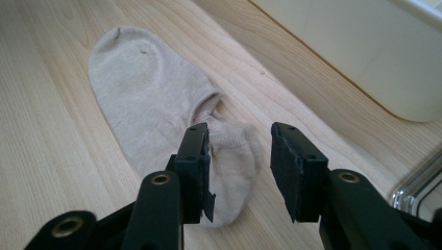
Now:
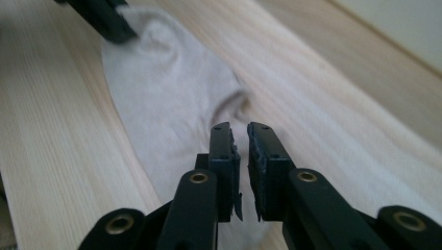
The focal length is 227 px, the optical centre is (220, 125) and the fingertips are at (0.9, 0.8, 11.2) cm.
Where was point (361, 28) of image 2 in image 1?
[294, 42]
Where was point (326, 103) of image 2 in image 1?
[264, 104]
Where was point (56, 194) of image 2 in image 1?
[26, 185]
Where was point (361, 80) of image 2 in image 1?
[292, 85]
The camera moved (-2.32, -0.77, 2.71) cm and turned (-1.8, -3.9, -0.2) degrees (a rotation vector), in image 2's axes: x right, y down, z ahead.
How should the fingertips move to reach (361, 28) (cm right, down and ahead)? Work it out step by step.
In image 1: (294, 42)
Lens distortion: small
Without the rotation = (294, 42) rotated by (1.8, 3.9, 0.2) degrees = (313, 32)
Shift in x = 313 − 361 = -48 px
Pixels from centre = 313 − 220 = 93 px
Depth = (focal length × move right − pixels from centre × move ahead) ÷ shift = (227 × (-2.32) − 93 × 2.71) ÷ (-48) = (-526.64 − 252.03) ÷ (-48) = -778.67 ÷ (-48) = 16.2 cm
Right of the camera ≈ 10.2 cm
Down from the camera ≈ -7.0 cm
From the fingertips = (right, down, depth) − fingertips = (10.2, -7.0, 16.2) − (0.9, 0.8, 11.2) = (9.3, -7.8, 5.0) cm
Between the fingers? no
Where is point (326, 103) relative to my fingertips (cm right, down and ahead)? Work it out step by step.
In image 1: (264, 104)
Lens distortion: small
Without the rotation = (264, 104) rotated by (1.8, 3.9, 0.2) degrees = (281, 97)
Shift in x = 281 − 326 = -45 px
Pixels from centre = 281 − 220 = 61 px
Depth = (focal length × move right − pixels from centre × move ahead) ÷ shift = (227 × (-2.32) − 61 × 2.71) ÷ (-45) = (-526.64 − 165.31) ÷ (-45) = -691.95 ÷ (-45) = 15.4 cm
Right of the camera = (x − centre x) × depth ÷ focal length = (326 − 220) × 15.4 ÷ 227 = 7.2 cm
Down from the camera = (y − centre y) × depth ÷ focal length = (103 − 125) × 15.4 ÷ 227 = -1.5 cm
From the fingertips = (right, down, depth) − fingertips = (7.2, -1.5, 15.4) − (0.9, 0.8, 11.2) = (6.3, -2.3, 4.2) cm
Between the fingers? no
